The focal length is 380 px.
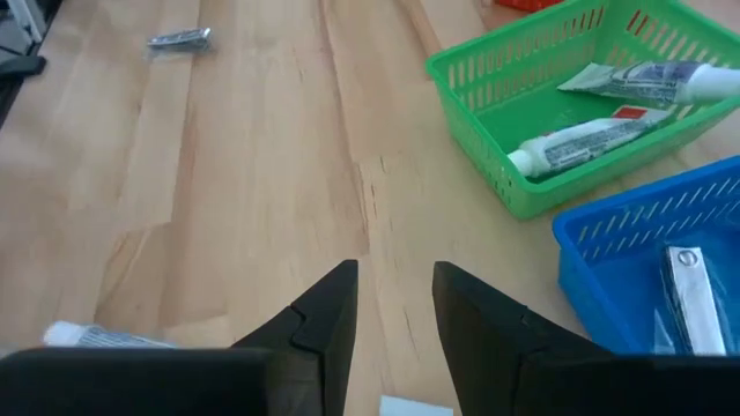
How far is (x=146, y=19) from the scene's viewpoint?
0.429m

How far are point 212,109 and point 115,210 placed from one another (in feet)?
0.374

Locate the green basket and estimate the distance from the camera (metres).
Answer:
[526,94], 0.274 metres

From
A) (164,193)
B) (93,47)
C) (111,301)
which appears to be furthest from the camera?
(93,47)

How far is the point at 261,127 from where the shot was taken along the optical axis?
0.306 metres

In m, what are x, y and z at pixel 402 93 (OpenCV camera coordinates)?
(0.029, -0.094, 0.300)

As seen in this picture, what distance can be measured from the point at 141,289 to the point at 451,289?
0.753ft

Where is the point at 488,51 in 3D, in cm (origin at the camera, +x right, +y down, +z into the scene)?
(7.9, -10.4, 24.4)

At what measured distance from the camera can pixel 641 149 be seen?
0.185 m

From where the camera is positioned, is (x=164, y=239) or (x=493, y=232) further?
(x=164, y=239)

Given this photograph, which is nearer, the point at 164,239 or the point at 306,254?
the point at 306,254

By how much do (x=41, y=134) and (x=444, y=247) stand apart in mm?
385

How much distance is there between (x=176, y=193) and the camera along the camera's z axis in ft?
0.935

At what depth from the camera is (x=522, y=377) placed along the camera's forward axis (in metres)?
0.068

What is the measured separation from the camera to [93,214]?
0.944 ft

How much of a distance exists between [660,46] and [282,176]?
0.260 meters

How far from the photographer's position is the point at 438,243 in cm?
23.0

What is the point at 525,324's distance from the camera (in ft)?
0.238
